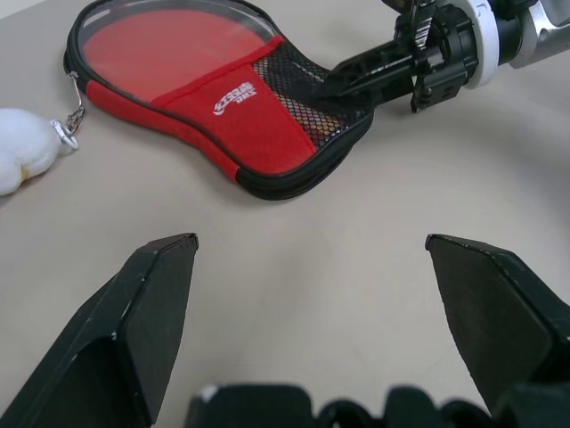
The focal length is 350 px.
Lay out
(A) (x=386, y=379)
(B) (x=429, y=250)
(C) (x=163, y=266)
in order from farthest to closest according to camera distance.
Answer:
(A) (x=386, y=379), (B) (x=429, y=250), (C) (x=163, y=266)

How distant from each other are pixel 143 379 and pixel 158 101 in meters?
0.232

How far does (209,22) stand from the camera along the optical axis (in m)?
0.329

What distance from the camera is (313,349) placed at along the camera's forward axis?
0.178 m

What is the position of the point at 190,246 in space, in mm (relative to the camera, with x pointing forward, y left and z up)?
(101, 27, -9)

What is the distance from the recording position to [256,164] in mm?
219

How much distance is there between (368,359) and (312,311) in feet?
0.121

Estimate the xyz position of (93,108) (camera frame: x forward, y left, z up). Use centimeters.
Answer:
(26.7, 14.7, 8.3)

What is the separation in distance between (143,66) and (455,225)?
10.50 inches

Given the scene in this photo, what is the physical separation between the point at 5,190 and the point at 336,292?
208 millimetres

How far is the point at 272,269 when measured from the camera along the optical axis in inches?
7.92

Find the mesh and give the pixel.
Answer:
(306, 111)

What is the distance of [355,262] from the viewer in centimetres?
20.8

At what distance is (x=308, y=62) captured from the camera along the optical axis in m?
0.300

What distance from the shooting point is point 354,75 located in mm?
232

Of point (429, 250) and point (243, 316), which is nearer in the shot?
point (429, 250)

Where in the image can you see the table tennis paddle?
(160, 53)

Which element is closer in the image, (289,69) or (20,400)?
(20,400)

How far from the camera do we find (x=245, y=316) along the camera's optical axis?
184 millimetres
